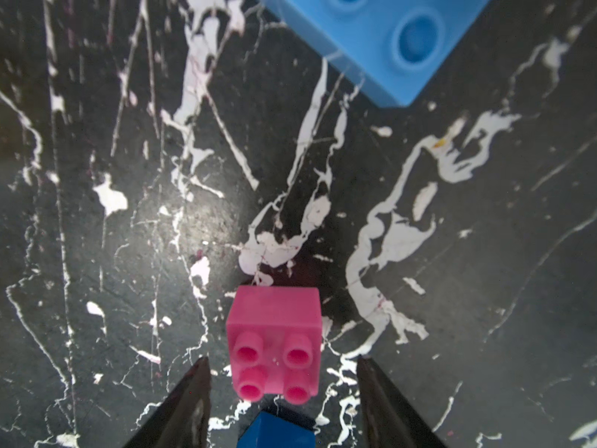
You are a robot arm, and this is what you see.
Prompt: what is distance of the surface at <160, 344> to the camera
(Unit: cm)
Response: 11.0 centimeters.

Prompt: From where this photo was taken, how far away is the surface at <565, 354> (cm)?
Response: 10.8 centimeters.

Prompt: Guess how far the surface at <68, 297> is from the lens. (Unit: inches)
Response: 4.0 inches.

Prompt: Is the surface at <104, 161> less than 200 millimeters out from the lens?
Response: Yes.

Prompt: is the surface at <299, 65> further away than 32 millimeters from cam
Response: Yes.

